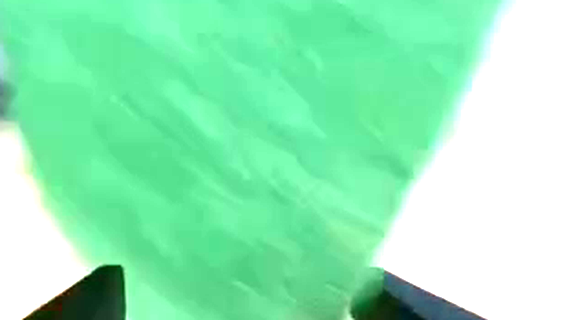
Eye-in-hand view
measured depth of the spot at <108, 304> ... 86 mm
